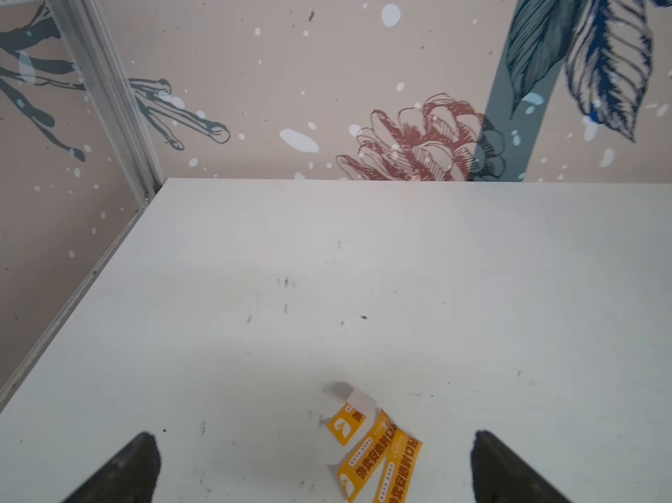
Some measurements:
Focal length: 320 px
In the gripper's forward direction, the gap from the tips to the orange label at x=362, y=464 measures 9.1 cm.
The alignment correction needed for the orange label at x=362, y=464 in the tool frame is 3.9 cm to the right and 14.8 cm down.
